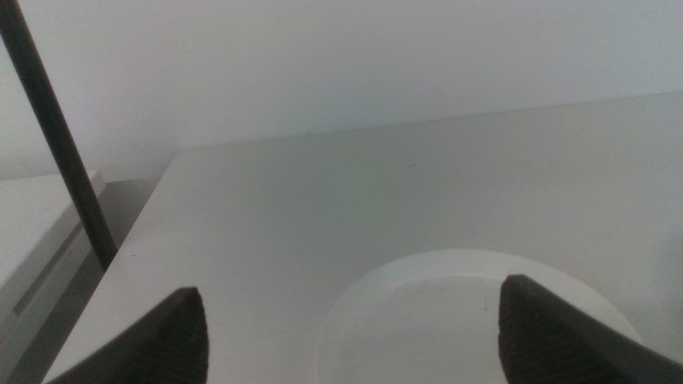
Along the viewing direction, how far away is the point at 437,195?
(A) 24 cm
(B) 95 cm
(C) 48 cm
Answer: C
I'd like to know how much farther the point at 102,94 is than the point at 522,271 from where the camera is.
(A) 10 cm
(B) 14 cm
(C) 28 cm
(D) 20 cm
Answer: C
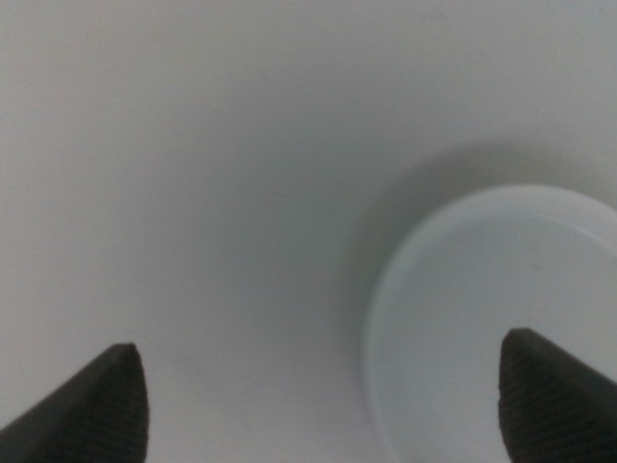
Along the viewing direction, how far away is the point at 320,277?
(A) 10 cm
(B) 32 cm
(C) 18 cm
(D) 58 cm
Answer: B
